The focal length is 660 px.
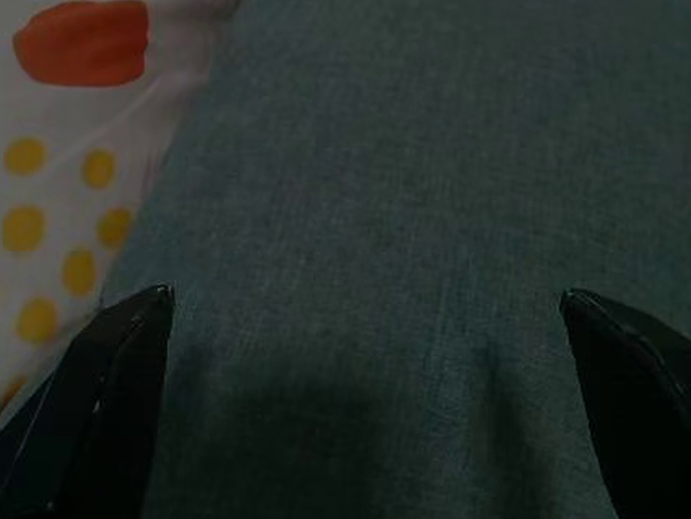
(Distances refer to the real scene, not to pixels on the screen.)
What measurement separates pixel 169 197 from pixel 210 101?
0.149 ft

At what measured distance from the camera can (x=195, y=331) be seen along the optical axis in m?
0.17

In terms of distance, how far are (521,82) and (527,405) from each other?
11.6cm

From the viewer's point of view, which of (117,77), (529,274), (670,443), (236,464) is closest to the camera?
(670,443)

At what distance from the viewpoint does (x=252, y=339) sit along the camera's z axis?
0.553 ft

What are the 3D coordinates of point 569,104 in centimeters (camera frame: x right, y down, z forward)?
(7.8, -5.4, 22.8)

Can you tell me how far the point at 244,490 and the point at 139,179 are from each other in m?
0.12

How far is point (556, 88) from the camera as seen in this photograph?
231 millimetres

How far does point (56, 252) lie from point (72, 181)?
0.03 m

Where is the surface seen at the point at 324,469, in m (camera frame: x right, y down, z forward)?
(-0.005, 0.049, 0.157)

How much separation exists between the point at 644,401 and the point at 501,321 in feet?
0.30

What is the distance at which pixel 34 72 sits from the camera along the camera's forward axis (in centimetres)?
22.3

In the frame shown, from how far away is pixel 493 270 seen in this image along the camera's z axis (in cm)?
18.8

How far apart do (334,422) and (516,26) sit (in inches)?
6.55

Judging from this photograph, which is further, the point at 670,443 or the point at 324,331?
the point at 324,331

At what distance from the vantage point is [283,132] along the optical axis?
0.678 ft

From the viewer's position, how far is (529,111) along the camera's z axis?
8.76 inches

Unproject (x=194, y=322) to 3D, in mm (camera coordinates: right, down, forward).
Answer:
(-39, 17, 170)

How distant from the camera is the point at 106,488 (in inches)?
3.11

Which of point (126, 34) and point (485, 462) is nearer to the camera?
point (485, 462)

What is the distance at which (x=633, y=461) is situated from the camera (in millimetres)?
92

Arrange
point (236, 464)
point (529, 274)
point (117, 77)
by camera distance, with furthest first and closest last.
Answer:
point (117, 77)
point (529, 274)
point (236, 464)

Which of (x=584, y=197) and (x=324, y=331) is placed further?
(x=584, y=197)
